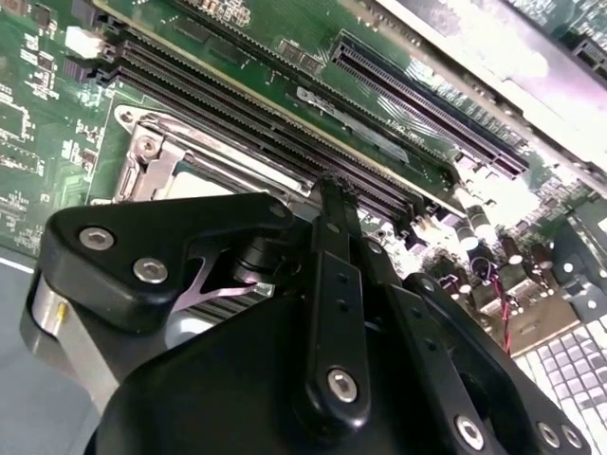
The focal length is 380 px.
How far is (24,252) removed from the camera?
0.695 feet

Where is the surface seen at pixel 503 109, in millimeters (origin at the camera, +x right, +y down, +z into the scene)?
(39, -23, 73)

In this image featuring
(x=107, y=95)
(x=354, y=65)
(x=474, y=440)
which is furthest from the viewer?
(x=107, y=95)

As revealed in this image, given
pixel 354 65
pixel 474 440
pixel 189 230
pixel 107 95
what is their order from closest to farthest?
1. pixel 474 440
2. pixel 189 230
3. pixel 354 65
4. pixel 107 95

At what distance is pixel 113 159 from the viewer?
16.7cm

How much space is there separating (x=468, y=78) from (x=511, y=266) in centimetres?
14.7

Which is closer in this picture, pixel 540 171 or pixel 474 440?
pixel 474 440

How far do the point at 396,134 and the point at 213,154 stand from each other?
0.076 m

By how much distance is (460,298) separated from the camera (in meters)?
0.206

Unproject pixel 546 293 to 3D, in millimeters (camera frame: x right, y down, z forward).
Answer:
(121, 33, 183)

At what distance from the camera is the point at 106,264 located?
6.8 centimetres

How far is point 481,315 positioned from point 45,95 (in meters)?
0.227

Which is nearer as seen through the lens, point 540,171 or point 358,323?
point 358,323

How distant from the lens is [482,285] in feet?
0.663

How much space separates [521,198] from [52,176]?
0.711ft

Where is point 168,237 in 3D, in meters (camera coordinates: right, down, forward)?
(-0.029, 0.003, 0.082)

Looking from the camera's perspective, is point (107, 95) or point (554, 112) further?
point (107, 95)

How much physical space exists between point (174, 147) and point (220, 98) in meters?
0.029

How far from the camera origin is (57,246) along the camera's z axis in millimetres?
68

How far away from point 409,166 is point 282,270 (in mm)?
78

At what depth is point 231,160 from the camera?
161 millimetres

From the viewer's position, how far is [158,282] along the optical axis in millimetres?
70

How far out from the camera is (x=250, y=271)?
0.110 metres
